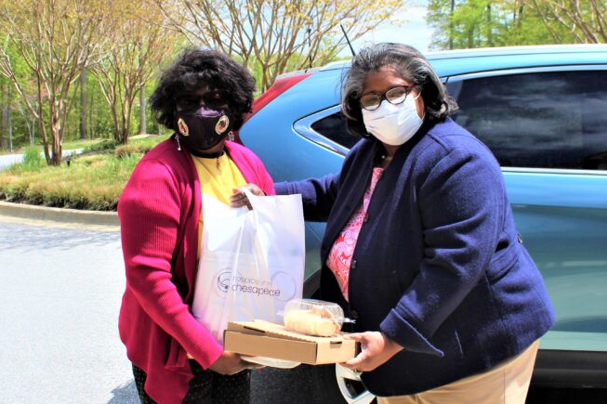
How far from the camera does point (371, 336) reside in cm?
186

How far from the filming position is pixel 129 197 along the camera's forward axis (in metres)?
1.96

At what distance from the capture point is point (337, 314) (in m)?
1.88

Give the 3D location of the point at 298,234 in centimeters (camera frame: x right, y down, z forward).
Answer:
(-1, 9, 202)

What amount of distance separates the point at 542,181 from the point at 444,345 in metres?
1.49

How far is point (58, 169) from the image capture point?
1477 centimetres

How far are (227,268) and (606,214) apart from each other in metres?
1.89

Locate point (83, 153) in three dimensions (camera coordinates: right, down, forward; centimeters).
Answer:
(-695, -152, 2274)

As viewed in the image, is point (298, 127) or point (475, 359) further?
point (298, 127)

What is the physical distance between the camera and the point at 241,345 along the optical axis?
1819 mm

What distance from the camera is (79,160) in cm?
1857

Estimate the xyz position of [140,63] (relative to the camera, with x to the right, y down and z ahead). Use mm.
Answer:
(-5749, -4889, 25553)

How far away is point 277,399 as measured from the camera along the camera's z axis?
4.08 meters

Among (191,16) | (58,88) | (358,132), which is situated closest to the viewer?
(358,132)

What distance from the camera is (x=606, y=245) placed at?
312cm

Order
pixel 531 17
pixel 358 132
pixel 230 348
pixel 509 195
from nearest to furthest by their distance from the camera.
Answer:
pixel 230 348
pixel 358 132
pixel 509 195
pixel 531 17

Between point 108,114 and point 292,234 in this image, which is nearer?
point 292,234

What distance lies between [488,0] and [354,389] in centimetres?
1304

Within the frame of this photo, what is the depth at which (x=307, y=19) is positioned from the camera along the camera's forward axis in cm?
1118

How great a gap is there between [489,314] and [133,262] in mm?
949

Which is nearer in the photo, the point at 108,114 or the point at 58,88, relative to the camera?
the point at 58,88

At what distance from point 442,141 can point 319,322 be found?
58 centimetres

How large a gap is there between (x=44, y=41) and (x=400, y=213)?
16.0 m
